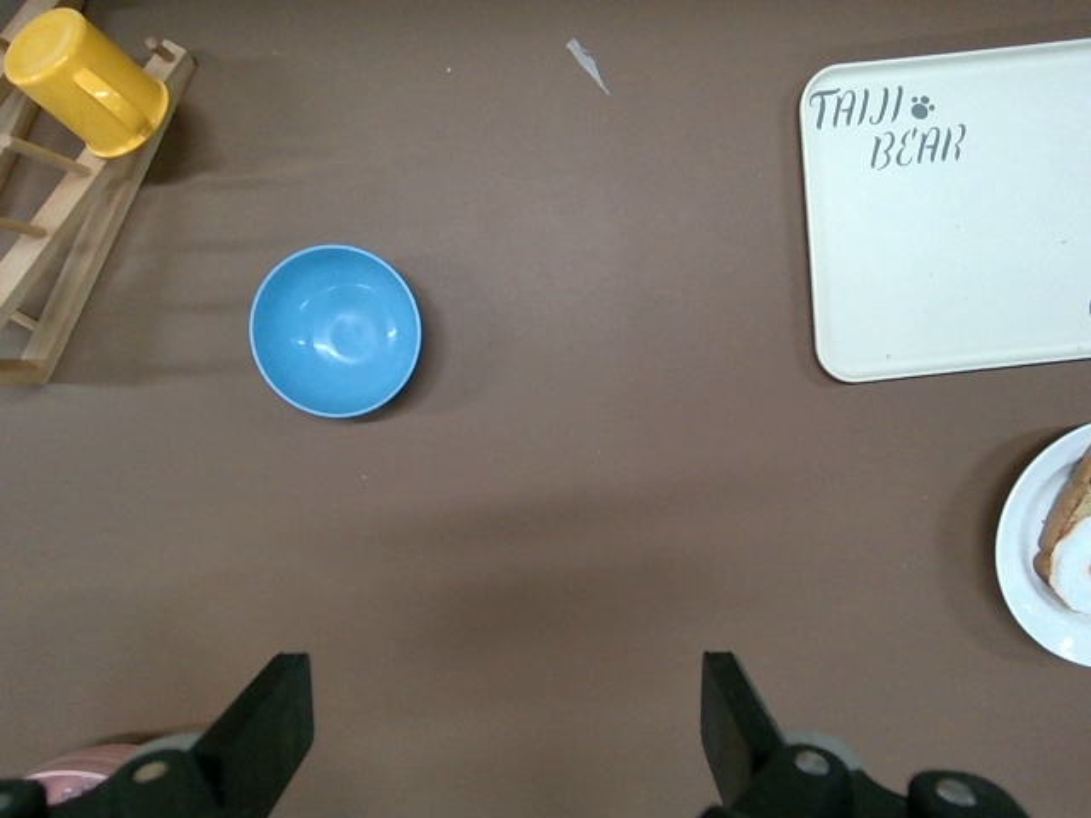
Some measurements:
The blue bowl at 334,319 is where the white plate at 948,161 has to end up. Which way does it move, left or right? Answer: left
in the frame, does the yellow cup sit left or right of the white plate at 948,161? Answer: left
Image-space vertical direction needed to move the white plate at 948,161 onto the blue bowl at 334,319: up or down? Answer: down
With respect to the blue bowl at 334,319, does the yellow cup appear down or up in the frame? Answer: up
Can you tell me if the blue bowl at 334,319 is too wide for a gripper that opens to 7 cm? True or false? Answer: True
